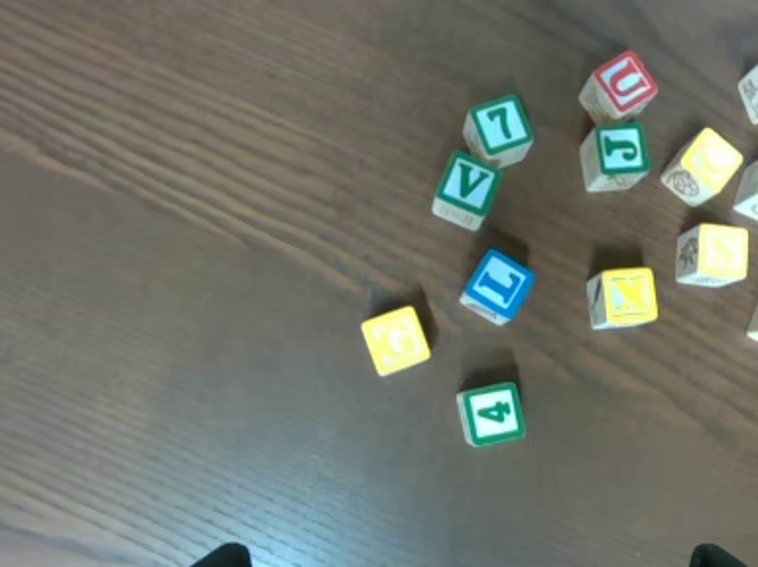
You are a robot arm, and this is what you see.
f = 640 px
The span of the yellow cube located at <390, 331> from edge to edge is 3 cm.
From the image, the width of the yellow block located at <715, 160> is estimated at 3 cm.
The distance separating the yellow block located at <715, 160> and the yellow cube located at <390, 331> is roughly 22 cm.
The scene depth at the yellow block located at <715, 160> is 37 cm.
